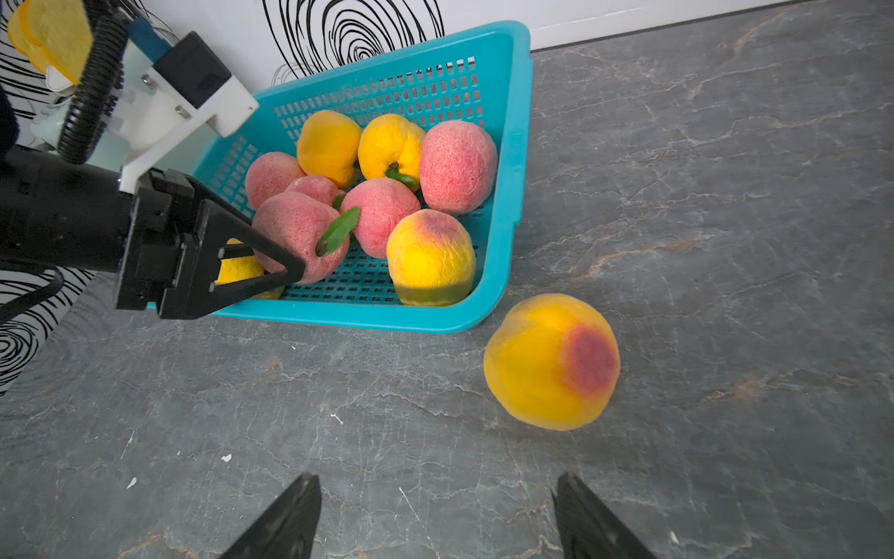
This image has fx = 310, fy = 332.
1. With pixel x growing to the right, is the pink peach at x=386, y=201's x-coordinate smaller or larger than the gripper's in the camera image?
smaller
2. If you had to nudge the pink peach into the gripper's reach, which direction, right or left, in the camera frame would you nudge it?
right
